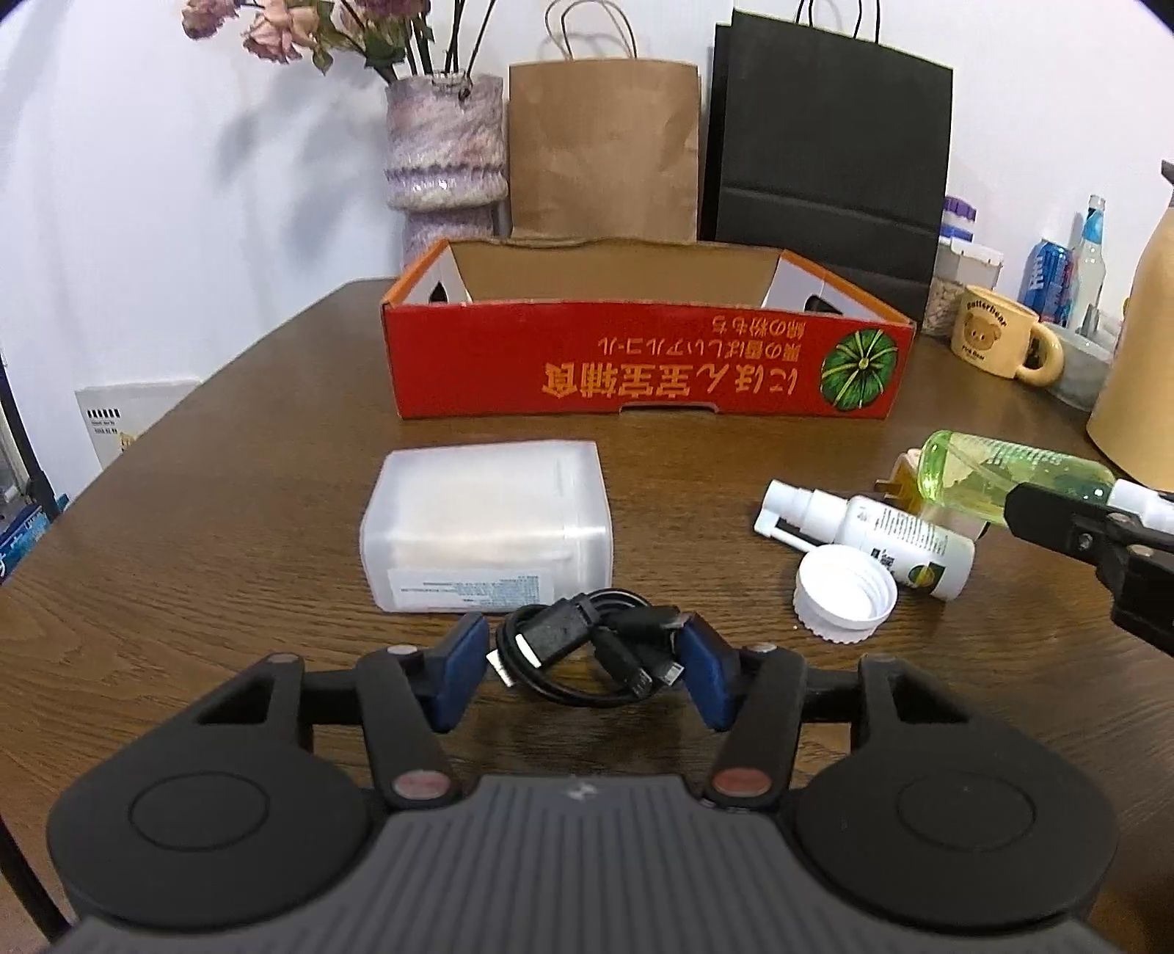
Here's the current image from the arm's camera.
To get to the brown paper bag at 601,133, must the black paper bag at 829,130 move right or left in the picture?
1. right
2. left
2.
Is the brown paper bag at 601,133 supposed to come closer to the camera or go farther from the camera to get to the frosted plastic box at 491,528?
1. farther
2. closer
2.
To bring the frosted plastic box at 491,528 to the black paper bag at 829,130, is the motion to the right or to the left in the image?
1. right
2. left
1.
Pretend the robot grabs the black paper bag at 829,130 and brings it to the red cardboard box at 605,323. Does the gripper carry it left or right in the frame?
1. right
2. left
2.
Okay, so there's the black paper bag at 829,130. Is the frosted plastic box at 491,528 closer to the camera than that, or farther?
1. farther
2. closer
2.
To drag the frosted plastic box at 491,528 across to the red cardboard box at 605,323, does it go up or down in the image?
1. down
2. up
2.
Quick one: is the frosted plastic box at 491,528 farther from the lens than the red cardboard box at 605,323, or closer?
1. closer
2. farther
1.
Does the frosted plastic box at 491,528 measure more than 7in in width?
1. Yes
2. No
2.
